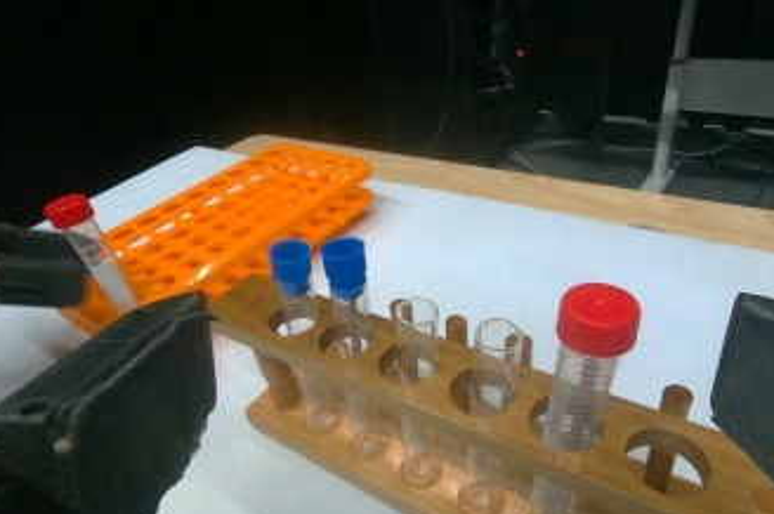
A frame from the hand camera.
max dimension of the blue cap near (291, 253) (centimeters) = 2.1
the blue cap near (291, 253) width (real) (centimeters) = 1.4
